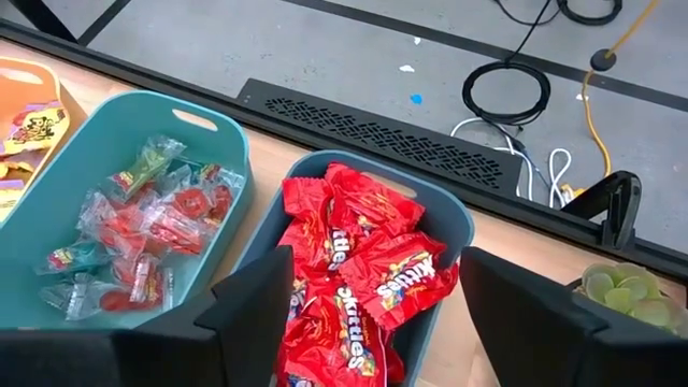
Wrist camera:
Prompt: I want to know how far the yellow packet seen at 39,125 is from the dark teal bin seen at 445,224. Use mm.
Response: 409

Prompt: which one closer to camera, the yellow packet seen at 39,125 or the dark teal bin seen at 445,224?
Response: dark teal bin

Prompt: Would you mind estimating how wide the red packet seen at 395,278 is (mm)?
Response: 72

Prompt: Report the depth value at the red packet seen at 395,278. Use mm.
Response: 245

